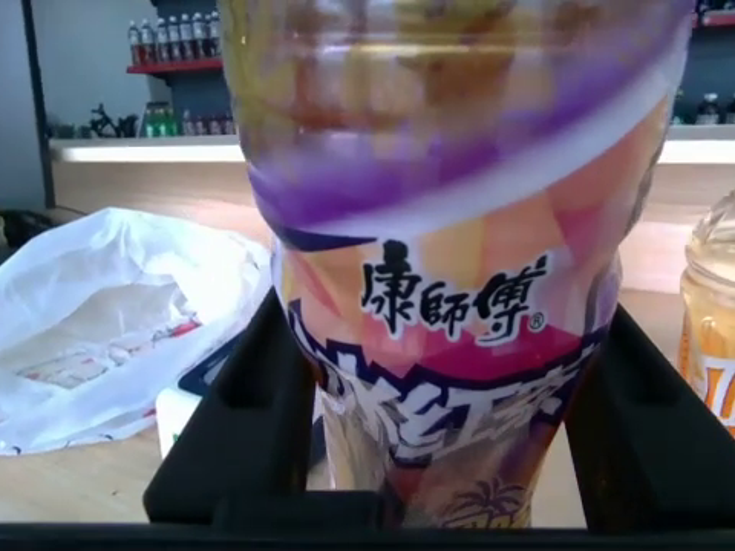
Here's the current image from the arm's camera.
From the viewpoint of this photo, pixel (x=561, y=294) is 7.2 centimetres away.
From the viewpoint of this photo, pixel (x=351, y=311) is 7.5 centimetres away.
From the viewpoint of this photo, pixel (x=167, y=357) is 41.0 centimetres away.
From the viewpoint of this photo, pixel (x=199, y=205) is 80.1 centimetres away.
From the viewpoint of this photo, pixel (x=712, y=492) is 6.4 centimetres away.
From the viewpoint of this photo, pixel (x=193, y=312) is 56.8 centimetres away.
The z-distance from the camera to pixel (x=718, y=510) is 6.2 centimetres.
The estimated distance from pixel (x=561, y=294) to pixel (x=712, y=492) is 3.3 centimetres.
